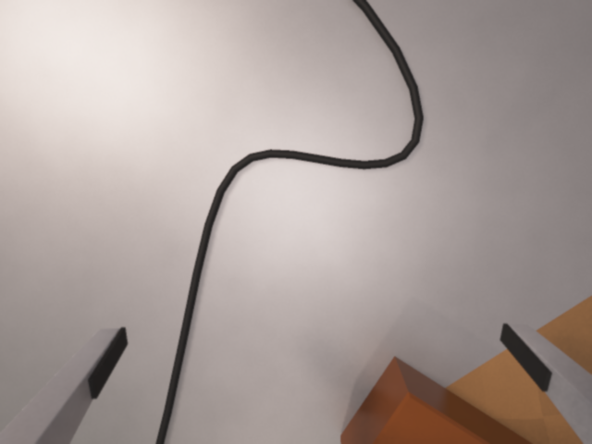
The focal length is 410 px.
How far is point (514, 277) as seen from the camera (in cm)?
18.4

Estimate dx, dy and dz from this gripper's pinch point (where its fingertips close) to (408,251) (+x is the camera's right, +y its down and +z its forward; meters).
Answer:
(0.045, -0.019, 0.069)

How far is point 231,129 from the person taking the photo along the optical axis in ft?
0.62

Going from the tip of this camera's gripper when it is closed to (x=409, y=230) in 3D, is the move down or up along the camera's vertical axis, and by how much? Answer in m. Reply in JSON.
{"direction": "up", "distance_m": 0.028}

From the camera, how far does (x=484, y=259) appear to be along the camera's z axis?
7.26 inches

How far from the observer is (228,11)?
0.19 m

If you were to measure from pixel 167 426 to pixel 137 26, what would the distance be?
0.623 ft

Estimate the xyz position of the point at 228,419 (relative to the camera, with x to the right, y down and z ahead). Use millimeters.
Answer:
(-32, 96, 200)

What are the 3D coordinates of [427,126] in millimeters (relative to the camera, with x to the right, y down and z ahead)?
(58, -42, 182)

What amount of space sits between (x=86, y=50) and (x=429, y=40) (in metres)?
0.16

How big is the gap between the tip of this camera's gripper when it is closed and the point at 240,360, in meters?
0.09

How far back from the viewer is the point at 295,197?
19.0 cm

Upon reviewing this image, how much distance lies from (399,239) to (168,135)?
0.382ft

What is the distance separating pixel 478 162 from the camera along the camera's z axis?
0.18 meters

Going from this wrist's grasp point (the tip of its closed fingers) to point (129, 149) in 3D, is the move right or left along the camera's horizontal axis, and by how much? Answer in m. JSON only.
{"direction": "left", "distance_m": 0.084}

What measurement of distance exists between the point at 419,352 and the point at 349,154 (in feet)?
0.32

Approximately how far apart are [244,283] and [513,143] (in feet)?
0.45

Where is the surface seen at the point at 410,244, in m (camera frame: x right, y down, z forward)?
(0.052, 0.010, 0.187)

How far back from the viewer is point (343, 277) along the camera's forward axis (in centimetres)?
19.0

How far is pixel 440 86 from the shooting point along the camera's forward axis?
0.593ft

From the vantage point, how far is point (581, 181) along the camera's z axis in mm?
179

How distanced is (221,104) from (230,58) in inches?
0.81
